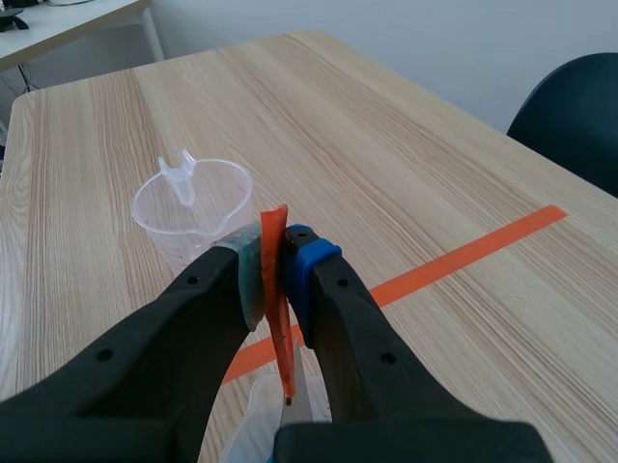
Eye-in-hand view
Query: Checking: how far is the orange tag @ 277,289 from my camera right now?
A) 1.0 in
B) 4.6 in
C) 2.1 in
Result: B) 4.6 in
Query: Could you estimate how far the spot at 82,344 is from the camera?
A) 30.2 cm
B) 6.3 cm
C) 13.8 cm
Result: A) 30.2 cm
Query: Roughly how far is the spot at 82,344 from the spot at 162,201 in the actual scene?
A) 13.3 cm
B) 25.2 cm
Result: A) 13.3 cm
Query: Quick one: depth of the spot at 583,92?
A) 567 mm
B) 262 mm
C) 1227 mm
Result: A) 567 mm
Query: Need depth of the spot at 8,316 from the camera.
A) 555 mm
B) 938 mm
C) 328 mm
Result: C) 328 mm
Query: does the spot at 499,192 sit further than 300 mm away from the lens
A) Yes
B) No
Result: A) Yes
